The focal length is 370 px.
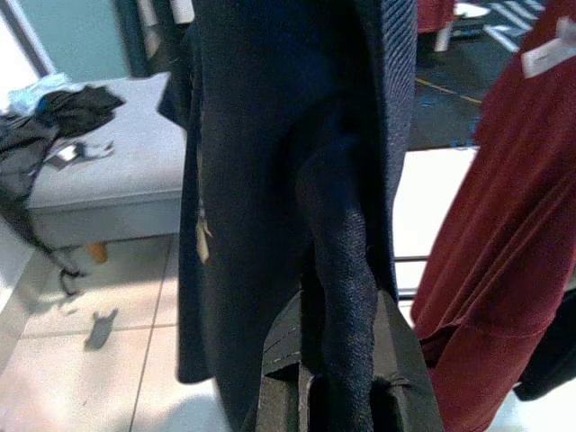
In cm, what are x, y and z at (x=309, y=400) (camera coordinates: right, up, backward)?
(0.3, -3.2, -6.2)

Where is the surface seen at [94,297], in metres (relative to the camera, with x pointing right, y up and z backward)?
(-0.545, -0.225, -1.007)

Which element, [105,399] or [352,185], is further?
[105,399]

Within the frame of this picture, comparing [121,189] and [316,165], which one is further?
[121,189]

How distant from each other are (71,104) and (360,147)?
1032mm

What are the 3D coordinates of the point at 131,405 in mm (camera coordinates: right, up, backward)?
(-357, -422, -811)

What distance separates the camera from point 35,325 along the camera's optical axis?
957 millimetres

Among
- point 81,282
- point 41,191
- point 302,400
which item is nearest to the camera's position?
point 302,400

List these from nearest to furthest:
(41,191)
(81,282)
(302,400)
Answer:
(302,400), (41,191), (81,282)

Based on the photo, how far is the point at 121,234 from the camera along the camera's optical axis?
0.901m

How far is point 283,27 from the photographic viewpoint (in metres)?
0.080

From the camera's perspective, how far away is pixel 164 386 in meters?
0.835

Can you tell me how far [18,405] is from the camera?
2.701 ft

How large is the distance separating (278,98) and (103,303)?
1.071 metres

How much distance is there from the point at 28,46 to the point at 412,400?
4.538 feet

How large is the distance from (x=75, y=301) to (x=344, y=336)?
113.3 centimetres

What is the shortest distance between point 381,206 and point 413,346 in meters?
0.027

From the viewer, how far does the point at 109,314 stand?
0.967 m

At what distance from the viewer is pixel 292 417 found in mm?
63

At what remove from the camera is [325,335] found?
6.7 centimetres

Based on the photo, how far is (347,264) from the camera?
0.067 m

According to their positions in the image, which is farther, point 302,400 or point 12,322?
point 12,322

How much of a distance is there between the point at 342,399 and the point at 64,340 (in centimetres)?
108.0
